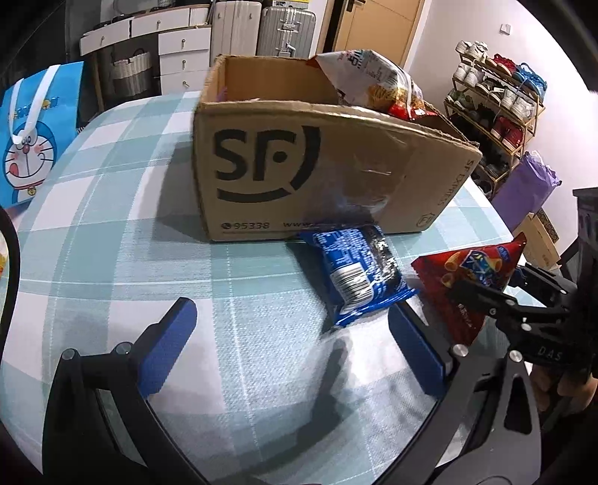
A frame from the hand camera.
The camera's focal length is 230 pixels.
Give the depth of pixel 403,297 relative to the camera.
Around 17.5 centimetres.
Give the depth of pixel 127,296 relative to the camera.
Around 15.5 centimetres.
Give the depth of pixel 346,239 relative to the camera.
Around 18.5 centimetres.
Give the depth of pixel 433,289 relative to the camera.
Around 19.2 centimetres.
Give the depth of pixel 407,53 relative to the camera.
Around 188.2 centimetres.
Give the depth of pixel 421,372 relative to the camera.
Around 7.4 centimetres.
